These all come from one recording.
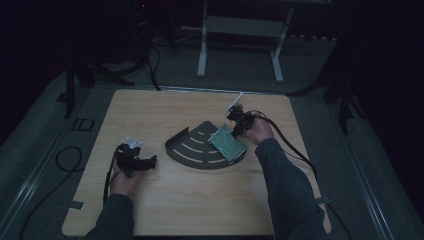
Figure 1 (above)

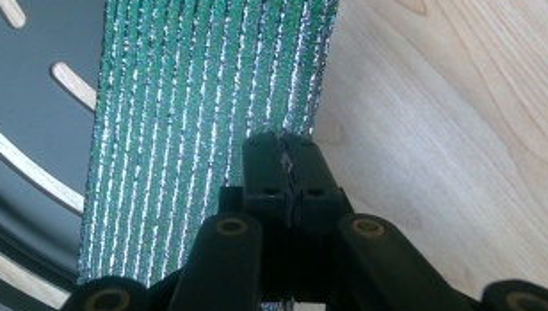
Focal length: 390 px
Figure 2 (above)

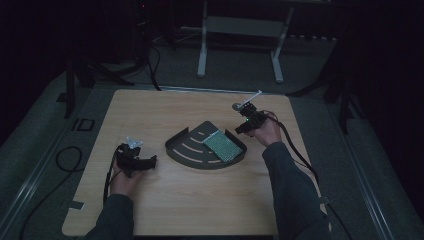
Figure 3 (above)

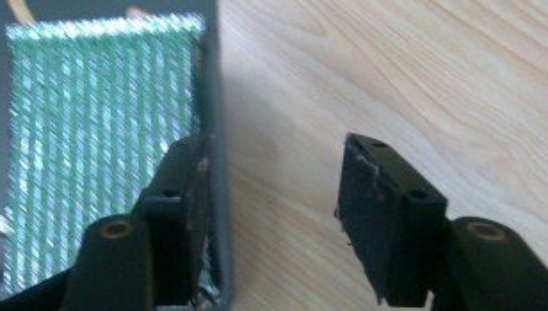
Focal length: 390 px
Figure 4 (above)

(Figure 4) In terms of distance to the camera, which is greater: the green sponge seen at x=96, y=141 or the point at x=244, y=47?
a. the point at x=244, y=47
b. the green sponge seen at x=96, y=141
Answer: a
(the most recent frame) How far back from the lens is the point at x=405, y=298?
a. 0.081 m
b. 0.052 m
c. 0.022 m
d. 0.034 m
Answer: a
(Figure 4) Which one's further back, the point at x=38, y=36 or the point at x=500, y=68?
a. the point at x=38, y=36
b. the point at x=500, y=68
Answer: b
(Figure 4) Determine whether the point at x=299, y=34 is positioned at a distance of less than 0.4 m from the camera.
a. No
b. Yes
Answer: b
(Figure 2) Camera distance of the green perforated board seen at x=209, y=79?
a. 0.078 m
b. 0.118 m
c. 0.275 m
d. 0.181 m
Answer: b
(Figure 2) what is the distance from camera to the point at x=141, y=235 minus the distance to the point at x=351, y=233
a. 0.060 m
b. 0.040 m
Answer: a
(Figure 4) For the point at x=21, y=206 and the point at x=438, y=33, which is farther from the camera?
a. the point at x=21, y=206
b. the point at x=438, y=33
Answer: b
